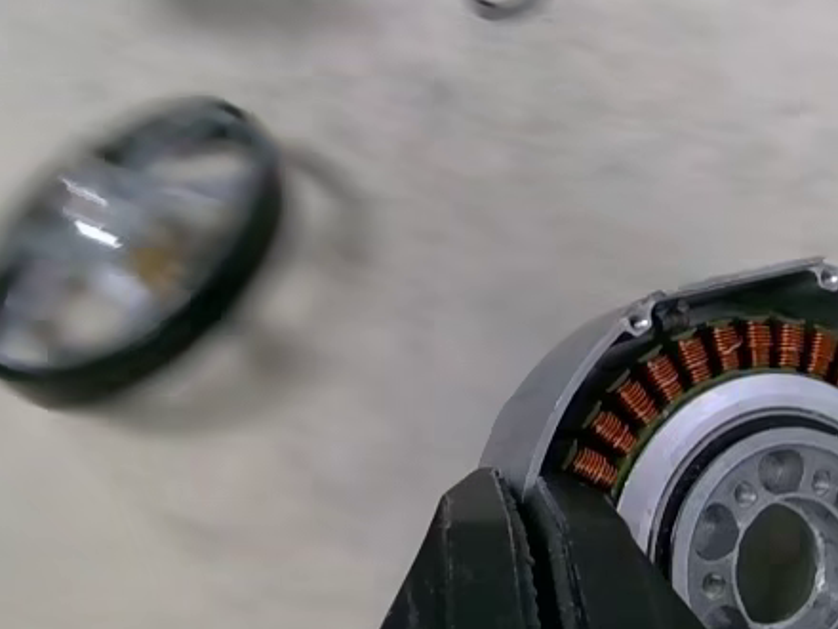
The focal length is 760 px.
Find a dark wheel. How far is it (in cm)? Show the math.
Pixel: (122, 252)
Opposite edges: (13, 384), (246, 117)
Apparent size = sqrt((246 - 13)^2 + (384 - 117)^2) = 354 px
Actual size ≈ 8.1 cm
Depth = focal length * actual size / apparent size = 760 * 8.1 / 354 = 17.4 cm
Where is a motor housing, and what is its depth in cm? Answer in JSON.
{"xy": [795, 563], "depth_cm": 11.1}
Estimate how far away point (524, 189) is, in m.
0.181
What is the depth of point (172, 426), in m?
0.170
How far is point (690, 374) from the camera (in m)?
0.106
